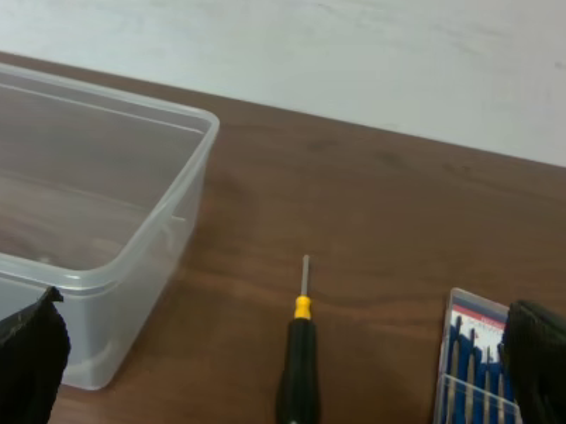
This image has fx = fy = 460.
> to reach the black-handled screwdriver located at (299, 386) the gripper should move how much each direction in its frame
right: 10 mm; down: 152 mm; forward: 117 mm
